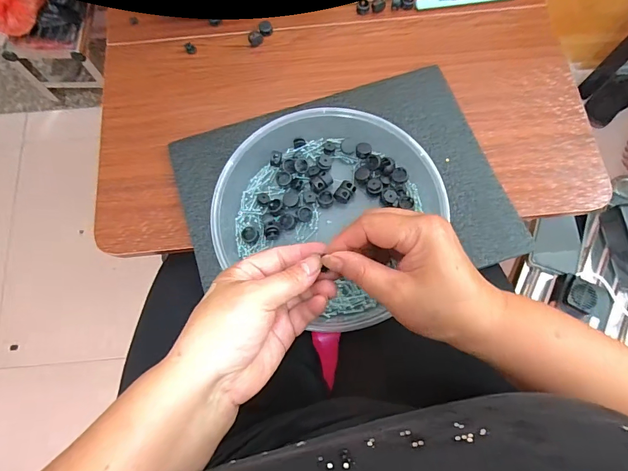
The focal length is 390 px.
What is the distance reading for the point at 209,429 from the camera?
0.237 metres

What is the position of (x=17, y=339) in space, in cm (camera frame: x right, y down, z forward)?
(-72.4, 25.4, 94.1)

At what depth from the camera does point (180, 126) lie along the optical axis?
48.3cm

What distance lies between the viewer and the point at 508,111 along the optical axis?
0.469m

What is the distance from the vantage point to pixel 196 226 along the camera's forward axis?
420 mm

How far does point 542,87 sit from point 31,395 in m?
1.225

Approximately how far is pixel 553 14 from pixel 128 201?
1.159 meters

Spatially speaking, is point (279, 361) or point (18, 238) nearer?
point (279, 361)

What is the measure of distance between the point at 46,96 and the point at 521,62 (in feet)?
4.503

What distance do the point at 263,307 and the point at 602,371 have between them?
0.693ft

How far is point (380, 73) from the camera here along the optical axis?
0.515m

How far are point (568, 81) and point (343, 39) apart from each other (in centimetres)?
29.4

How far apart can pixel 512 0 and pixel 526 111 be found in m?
0.205

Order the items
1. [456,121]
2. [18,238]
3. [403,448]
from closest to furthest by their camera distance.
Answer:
1. [403,448]
2. [456,121]
3. [18,238]

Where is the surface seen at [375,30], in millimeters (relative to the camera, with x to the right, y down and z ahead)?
(85, -283, 531)

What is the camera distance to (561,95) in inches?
18.74

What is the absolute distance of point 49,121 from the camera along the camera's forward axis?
126.0 centimetres

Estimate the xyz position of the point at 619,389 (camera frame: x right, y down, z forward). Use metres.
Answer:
(0.183, 0.092, 0.230)

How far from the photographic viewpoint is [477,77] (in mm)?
491

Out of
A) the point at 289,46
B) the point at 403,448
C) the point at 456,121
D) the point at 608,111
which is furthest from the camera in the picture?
the point at 608,111

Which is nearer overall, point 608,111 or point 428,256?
point 428,256

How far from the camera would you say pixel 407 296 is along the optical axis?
246 mm

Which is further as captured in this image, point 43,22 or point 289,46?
point 43,22
